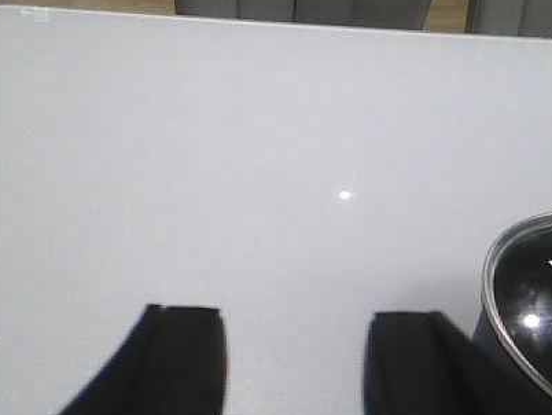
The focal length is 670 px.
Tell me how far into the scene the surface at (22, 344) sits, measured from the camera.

About 0.422 meters

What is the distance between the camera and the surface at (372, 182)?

About 0.578 meters

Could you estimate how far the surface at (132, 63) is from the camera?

About 0.724 meters

